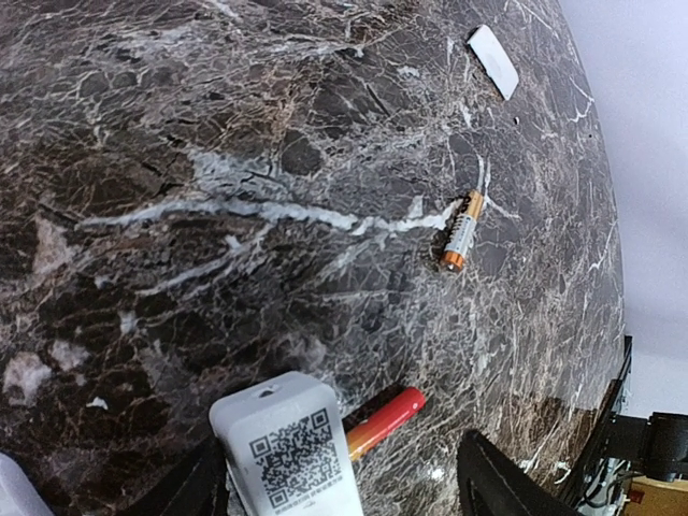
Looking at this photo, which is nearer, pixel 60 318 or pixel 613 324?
pixel 60 318

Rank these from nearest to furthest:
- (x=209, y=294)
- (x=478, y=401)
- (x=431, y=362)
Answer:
(x=209, y=294) < (x=431, y=362) < (x=478, y=401)

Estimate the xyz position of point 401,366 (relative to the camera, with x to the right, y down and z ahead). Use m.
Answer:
(0.028, 0.045, 0.150)

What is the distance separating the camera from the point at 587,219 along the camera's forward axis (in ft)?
1.037

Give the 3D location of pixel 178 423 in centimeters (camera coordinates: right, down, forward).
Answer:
(-4.7, 4.9, 9.7)

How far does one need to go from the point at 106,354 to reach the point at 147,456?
3.4 centimetres

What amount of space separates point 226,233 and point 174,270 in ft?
0.064

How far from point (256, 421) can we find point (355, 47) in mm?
146

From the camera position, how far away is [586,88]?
0.378 meters

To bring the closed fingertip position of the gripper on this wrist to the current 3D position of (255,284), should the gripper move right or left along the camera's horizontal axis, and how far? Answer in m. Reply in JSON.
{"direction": "left", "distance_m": 0.027}

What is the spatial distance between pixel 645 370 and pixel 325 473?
735mm

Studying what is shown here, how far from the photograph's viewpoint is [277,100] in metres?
0.119

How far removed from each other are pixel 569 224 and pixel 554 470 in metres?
0.236

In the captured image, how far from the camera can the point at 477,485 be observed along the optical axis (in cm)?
7.7

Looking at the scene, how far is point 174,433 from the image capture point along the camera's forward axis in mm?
95

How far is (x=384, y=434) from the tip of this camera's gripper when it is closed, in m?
0.044

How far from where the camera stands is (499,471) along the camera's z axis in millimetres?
68

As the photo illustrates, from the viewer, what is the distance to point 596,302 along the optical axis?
0.332 m

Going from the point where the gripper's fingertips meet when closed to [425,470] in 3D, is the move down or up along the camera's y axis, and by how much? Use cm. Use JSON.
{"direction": "down", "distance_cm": 5.1}

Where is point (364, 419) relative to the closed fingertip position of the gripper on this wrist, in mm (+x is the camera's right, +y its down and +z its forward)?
(9, 8, 41)

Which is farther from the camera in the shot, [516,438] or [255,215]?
[516,438]

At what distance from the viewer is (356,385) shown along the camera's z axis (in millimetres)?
135

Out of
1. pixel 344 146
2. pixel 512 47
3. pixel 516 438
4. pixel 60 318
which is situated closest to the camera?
pixel 60 318

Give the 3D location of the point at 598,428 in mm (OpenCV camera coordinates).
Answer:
(345, 221, 362)

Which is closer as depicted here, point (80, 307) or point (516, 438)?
point (80, 307)

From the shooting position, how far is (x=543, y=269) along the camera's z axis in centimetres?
23.8

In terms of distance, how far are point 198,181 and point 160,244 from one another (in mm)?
22
